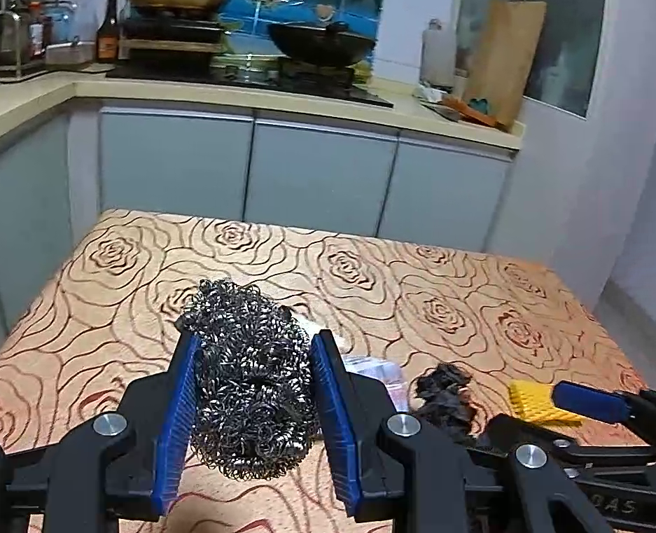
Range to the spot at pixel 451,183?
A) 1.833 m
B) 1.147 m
B) 1.147 m
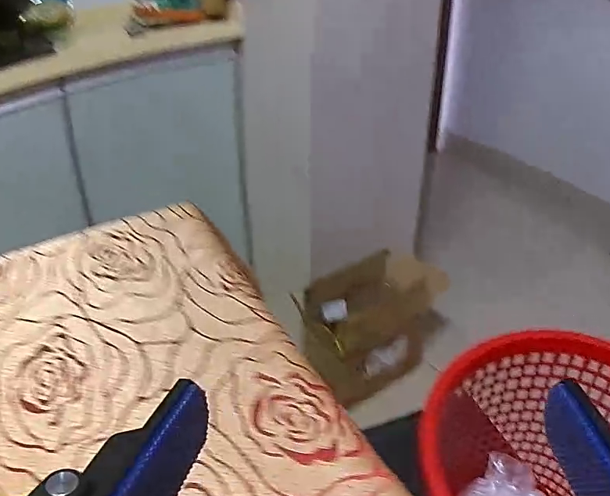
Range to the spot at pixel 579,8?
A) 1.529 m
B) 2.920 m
A) 1.529 m
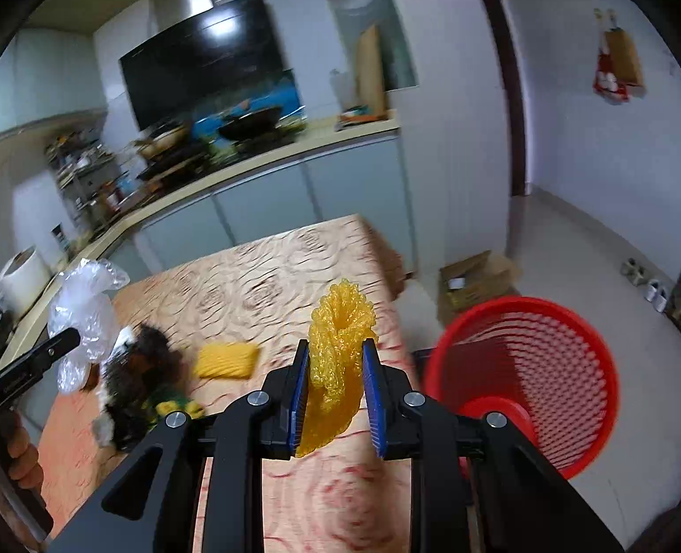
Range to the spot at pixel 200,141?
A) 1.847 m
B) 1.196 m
B) 1.196 m
